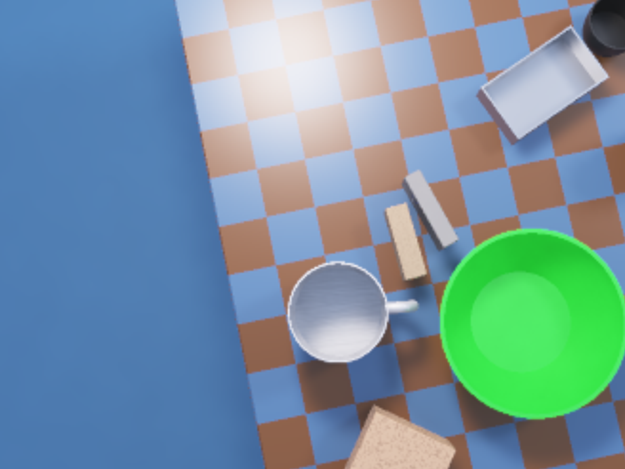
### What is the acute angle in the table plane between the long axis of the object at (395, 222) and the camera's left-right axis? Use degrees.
around 75°

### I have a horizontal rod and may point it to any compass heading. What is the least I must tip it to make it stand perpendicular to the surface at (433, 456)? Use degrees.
around 90°

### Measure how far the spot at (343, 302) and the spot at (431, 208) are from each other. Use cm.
around 12.1 centimetres

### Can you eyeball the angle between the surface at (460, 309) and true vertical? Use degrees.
around 36°

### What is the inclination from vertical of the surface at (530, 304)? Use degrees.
around 90°

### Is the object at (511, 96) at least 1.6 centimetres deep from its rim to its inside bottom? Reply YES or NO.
YES

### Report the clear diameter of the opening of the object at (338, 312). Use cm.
around 8.2 centimetres

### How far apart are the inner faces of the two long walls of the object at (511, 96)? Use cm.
around 5.6 centimetres

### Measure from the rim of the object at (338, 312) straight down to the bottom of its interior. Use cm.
around 7.9 centimetres

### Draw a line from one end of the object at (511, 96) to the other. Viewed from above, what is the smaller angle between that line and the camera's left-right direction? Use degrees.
around 35°

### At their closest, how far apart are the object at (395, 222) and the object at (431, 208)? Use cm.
around 0.9 centimetres

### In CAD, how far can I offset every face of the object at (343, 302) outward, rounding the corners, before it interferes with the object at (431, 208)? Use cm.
around 5.4 centimetres

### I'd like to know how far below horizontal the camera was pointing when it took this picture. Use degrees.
around 84°

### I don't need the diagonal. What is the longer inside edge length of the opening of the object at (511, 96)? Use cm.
around 10.0 centimetres

